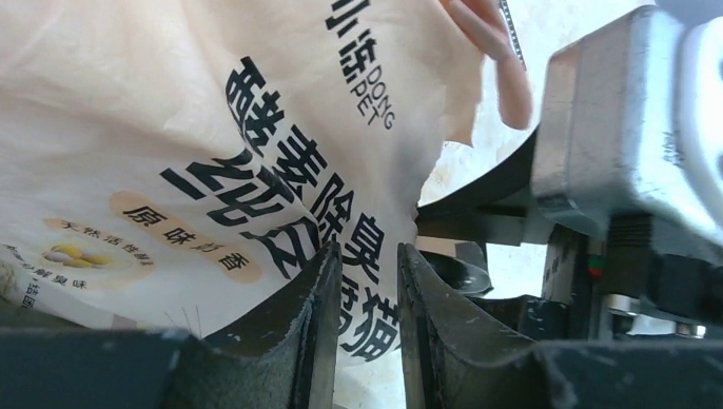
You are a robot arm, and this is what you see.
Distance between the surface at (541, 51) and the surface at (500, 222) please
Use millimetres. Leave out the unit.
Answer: 282
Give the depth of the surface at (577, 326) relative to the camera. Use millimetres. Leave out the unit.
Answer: 124
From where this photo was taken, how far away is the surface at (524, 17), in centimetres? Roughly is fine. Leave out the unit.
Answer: 40
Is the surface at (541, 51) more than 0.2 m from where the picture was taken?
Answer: Yes
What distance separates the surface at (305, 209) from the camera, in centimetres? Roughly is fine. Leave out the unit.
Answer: 14
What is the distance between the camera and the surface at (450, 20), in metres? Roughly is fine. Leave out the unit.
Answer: 0.16
